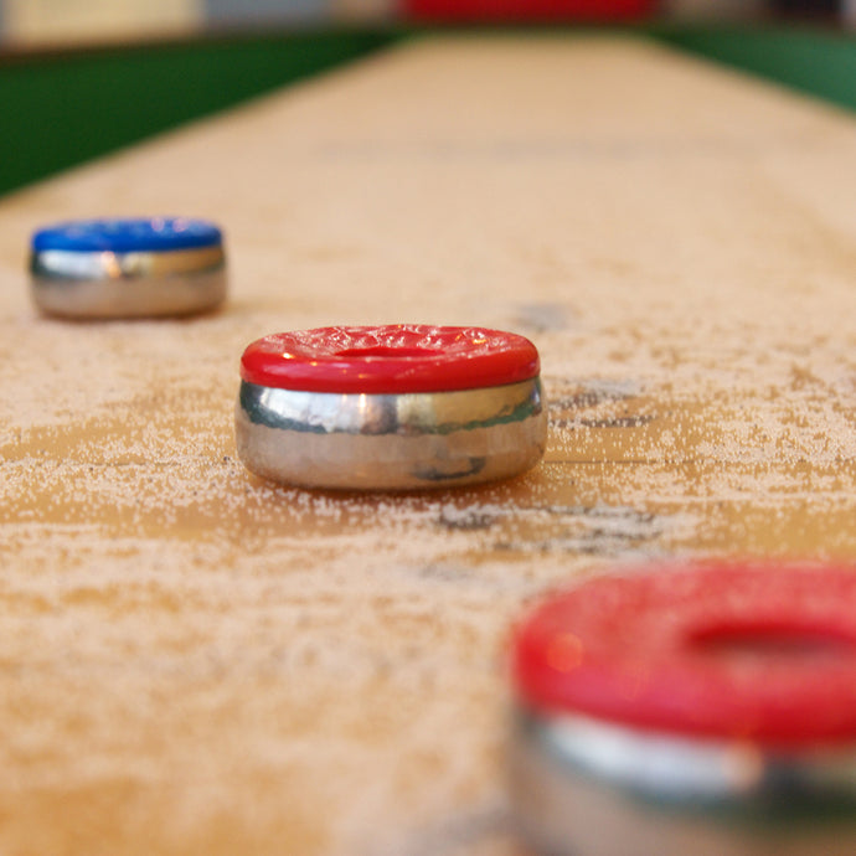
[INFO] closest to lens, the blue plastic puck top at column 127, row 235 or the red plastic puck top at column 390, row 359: The red plastic puck top
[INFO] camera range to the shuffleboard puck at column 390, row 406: 42 cm
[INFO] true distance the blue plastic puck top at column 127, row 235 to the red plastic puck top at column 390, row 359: 22 cm
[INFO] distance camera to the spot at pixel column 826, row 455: 47 cm
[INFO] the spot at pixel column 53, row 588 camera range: 39 cm
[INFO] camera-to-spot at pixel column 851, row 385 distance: 53 cm
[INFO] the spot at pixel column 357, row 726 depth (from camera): 34 cm
